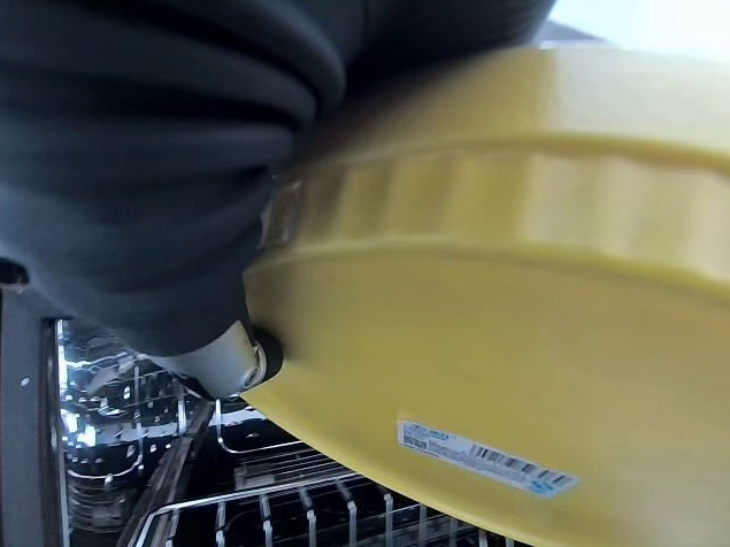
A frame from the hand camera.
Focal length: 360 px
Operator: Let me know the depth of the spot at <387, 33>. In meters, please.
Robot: Somewhere near 0.067 m.
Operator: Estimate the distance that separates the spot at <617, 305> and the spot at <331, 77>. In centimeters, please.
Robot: Straight line: 7.1 cm.
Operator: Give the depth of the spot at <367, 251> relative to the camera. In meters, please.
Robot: Estimated at 0.081 m.
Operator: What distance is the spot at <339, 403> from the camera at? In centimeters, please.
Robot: I'd say 14.1 cm.
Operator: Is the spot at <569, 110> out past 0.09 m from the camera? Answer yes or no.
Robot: no
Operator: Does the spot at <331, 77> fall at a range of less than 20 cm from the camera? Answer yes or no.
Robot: yes
